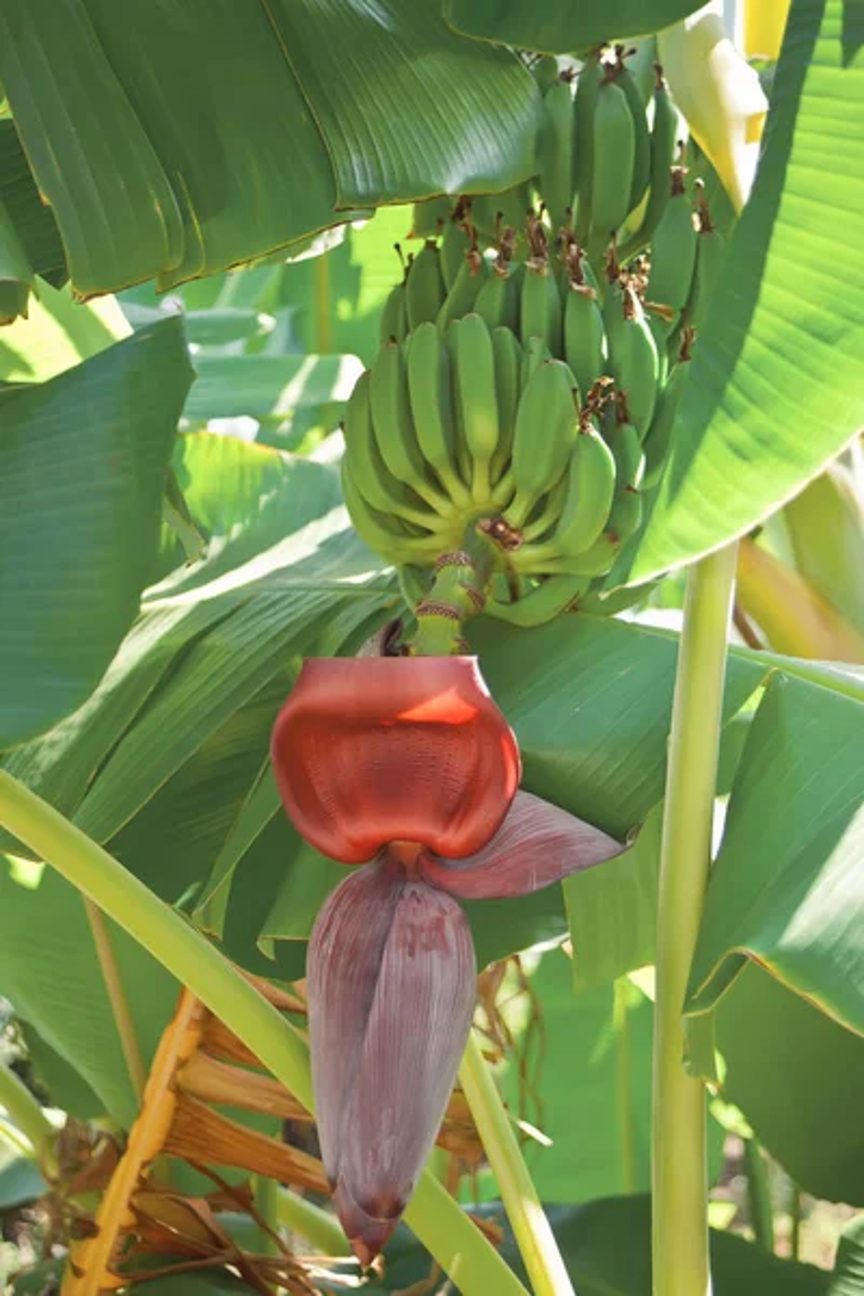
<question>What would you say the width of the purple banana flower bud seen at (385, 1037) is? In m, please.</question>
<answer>0.09 m</answer>
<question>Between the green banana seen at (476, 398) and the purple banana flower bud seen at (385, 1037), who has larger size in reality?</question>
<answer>The purple banana flower bud</answer>
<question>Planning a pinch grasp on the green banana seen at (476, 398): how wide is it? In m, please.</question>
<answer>0.03 m</answer>
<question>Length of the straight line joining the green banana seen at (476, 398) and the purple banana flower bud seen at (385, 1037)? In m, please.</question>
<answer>0.47 m</answer>
